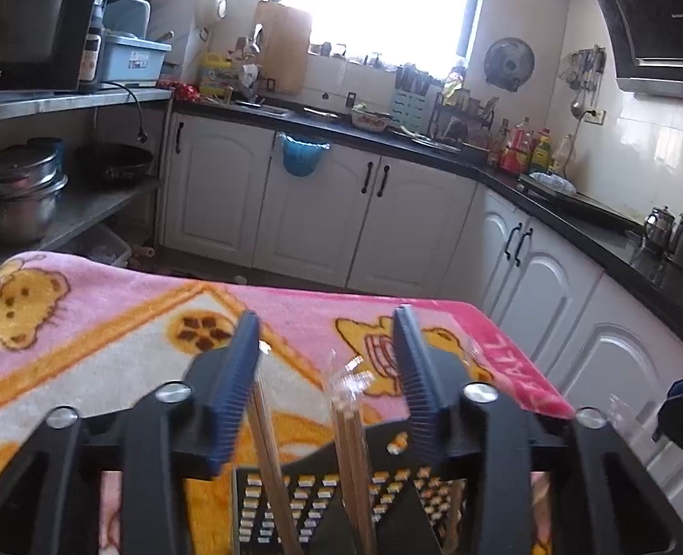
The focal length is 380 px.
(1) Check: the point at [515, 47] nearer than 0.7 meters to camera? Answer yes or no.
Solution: no
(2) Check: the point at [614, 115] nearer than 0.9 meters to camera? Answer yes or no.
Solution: no
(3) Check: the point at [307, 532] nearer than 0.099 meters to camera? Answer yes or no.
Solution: no
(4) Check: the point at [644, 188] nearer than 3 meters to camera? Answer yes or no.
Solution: yes
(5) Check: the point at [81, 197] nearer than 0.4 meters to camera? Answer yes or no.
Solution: no
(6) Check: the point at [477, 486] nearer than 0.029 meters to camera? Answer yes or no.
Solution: no
